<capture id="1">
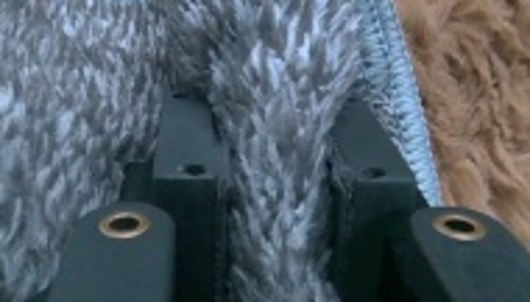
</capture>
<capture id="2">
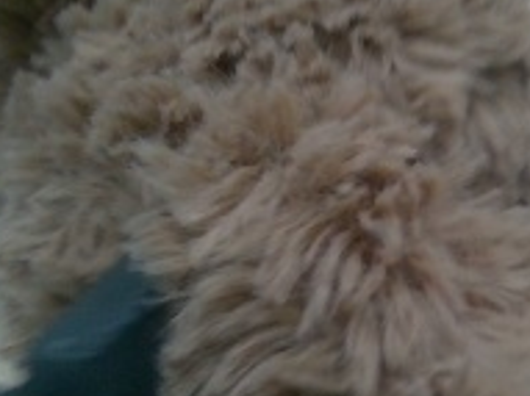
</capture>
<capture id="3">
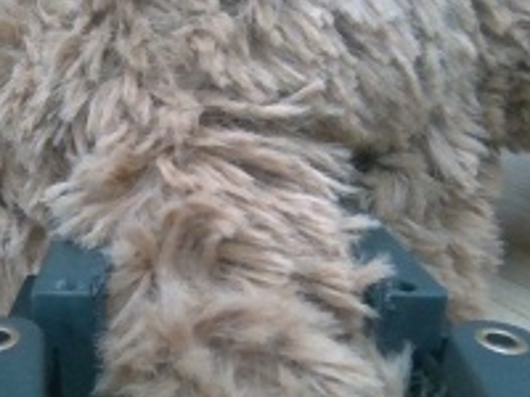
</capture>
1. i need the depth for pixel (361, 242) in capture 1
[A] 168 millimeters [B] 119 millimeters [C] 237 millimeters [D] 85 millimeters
[D] 85 millimeters
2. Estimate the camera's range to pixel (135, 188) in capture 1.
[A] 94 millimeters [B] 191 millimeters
[A] 94 millimeters
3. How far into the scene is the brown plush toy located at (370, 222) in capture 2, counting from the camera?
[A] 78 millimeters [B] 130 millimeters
[A] 78 millimeters
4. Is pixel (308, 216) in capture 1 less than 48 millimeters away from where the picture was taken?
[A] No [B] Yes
[A] No
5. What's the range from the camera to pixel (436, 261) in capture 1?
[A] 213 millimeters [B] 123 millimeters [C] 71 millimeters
[C] 71 millimeters
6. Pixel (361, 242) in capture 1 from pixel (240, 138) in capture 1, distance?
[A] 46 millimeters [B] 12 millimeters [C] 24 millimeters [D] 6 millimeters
[C] 24 millimeters
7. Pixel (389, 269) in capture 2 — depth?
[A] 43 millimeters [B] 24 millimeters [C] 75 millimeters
[C] 75 millimeters
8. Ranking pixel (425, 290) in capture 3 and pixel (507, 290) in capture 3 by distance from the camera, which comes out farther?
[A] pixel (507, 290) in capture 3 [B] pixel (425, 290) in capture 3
[A] pixel (507, 290) in capture 3
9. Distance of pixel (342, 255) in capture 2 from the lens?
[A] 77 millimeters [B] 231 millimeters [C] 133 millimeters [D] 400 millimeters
[A] 77 millimeters
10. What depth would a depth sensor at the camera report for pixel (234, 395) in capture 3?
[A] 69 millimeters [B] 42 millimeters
[A] 69 millimeters
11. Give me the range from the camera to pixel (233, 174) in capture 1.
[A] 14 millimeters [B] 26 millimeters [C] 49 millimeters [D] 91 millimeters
[D] 91 millimeters
